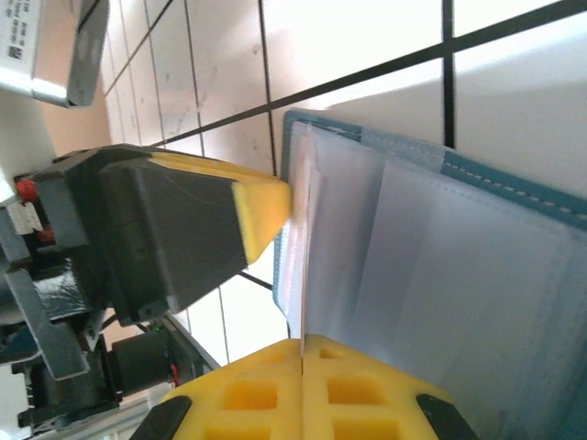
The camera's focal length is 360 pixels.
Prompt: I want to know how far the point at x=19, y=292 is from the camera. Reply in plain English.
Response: The point at x=19, y=292 sits about 10.6 cm away.

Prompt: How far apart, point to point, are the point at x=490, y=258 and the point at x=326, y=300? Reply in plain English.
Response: Best guess: 7.1 cm.

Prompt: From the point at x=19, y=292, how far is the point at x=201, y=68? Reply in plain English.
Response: ~19.1 cm

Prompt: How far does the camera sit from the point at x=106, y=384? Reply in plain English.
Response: The point at x=106, y=384 sits about 37.1 cm away.

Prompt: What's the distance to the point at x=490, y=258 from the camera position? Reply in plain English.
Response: Roughly 9.5 cm from the viewpoint.

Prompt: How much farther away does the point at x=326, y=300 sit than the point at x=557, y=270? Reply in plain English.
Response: Roughly 6.7 cm farther from the camera.

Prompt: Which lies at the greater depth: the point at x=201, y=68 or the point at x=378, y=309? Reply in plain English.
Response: The point at x=201, y=68 is the farther one.

